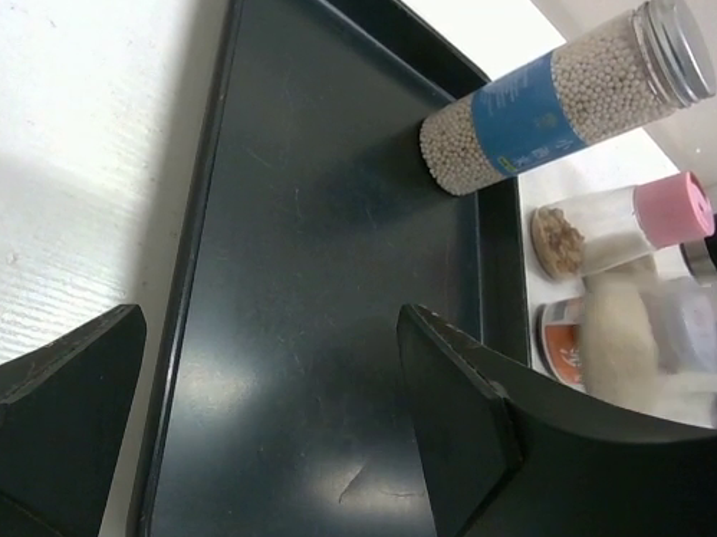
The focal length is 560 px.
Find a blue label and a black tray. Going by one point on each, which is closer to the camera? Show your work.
Blue label: at (522, 125), depth ≈ 31.3 cm
Black tray: at (279, 470), depth ≈ 23.3 cm
Compare the depths: 23.3 < 31.3
Closer to the camera: black tray
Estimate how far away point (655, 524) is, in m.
0.053
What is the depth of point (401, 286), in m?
0.316
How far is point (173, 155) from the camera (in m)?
0.241
